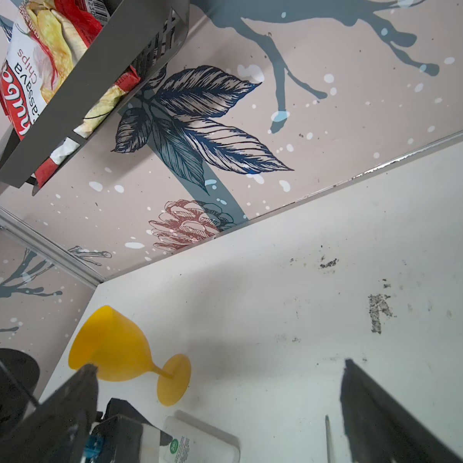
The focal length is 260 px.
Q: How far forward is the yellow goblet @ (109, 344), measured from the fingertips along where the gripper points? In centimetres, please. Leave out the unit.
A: 17
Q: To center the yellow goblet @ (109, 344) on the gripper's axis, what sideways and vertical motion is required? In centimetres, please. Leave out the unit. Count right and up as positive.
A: -14, -19
